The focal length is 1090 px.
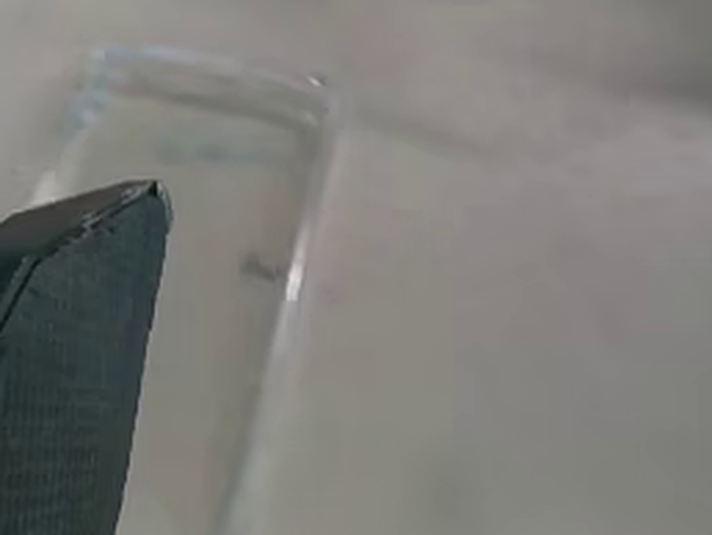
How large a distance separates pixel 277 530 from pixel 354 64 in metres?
0.12

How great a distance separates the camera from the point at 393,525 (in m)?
0.20

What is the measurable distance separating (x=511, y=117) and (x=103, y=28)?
3.92 inches

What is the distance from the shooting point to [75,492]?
81mm

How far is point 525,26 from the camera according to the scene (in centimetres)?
27.9

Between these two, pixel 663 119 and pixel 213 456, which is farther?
pixel 663 119

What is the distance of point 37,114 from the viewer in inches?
9.58

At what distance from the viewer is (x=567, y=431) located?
212mm

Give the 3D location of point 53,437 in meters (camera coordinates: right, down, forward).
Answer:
(-0.020, 0.011, 0.077)

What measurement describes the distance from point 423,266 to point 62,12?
0.11 metres

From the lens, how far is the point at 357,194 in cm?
24.2

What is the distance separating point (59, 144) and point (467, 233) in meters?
0.09

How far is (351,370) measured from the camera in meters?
0.22

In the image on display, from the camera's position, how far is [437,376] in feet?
0.71

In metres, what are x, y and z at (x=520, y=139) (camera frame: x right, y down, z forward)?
(0.039, -0.031, 0.257)

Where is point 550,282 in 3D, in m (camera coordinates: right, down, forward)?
(0.042, 0.003, 0.232)

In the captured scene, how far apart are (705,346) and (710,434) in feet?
0.07

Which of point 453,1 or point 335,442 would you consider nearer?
point 335,442

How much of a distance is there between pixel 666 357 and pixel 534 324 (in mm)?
28

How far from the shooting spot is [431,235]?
238 millimetres
